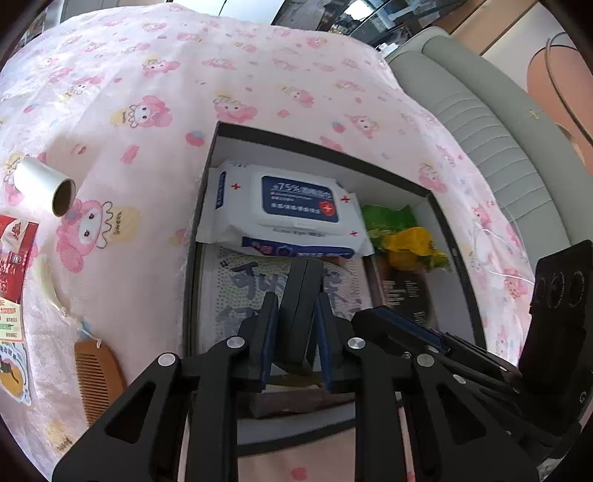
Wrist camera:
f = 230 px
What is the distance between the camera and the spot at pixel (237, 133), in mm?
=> 186 mm.
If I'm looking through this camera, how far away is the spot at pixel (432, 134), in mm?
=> 553 mm.
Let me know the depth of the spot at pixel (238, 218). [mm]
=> 178 mm.
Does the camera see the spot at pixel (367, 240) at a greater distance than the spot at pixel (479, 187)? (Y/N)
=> N.
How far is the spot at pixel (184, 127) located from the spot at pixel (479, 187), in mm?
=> 713 mm.
